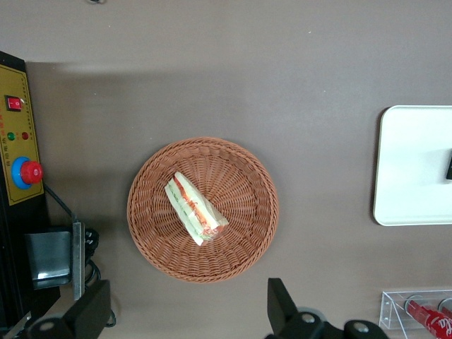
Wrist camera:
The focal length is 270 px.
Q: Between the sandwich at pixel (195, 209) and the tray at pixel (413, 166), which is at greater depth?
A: the tray
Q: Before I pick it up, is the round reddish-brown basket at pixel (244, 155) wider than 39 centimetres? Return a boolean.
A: false
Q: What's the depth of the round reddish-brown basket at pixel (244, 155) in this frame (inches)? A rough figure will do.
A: 20 inches
